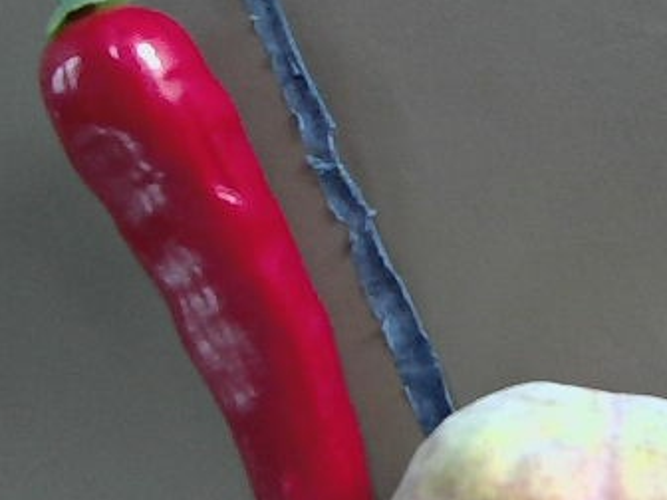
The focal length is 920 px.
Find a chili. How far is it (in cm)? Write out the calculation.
Location: (147, 120)
Edges: (168, 303), (294, 245)
Size in pixels = √((294 − 168)² + (303 − 245)²) = 139 px
Real size ≈ 2.9 cm
Distance from the camera = focal length × real size / size in pixels = 920 × 2.9 / 139 = 19.2 cm
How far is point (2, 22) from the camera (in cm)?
22.0
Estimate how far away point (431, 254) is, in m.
0.210
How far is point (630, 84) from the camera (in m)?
0.200
